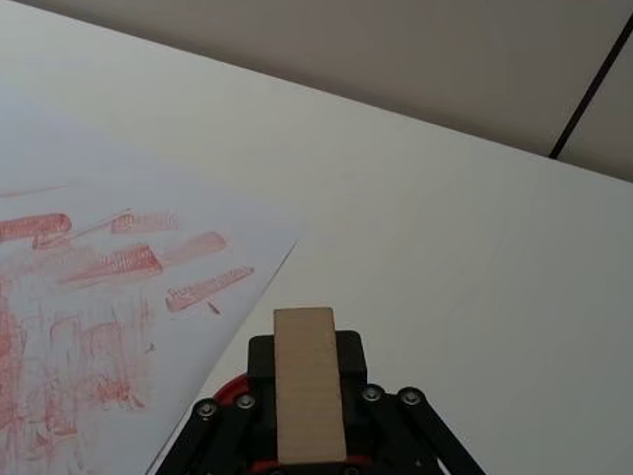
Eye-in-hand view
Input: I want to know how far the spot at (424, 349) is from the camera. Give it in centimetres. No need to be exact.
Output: The depth is 25 centimetres.
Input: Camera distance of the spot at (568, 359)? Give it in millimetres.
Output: Close to 251 millimetres.
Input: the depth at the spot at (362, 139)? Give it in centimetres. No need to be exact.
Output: Around 31 centimetres.
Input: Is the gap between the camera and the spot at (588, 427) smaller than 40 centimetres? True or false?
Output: True
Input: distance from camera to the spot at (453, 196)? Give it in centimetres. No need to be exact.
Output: 30 centimetres from the camera.
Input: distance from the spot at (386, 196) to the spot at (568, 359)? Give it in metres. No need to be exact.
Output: The distance is about 0.11 metres.
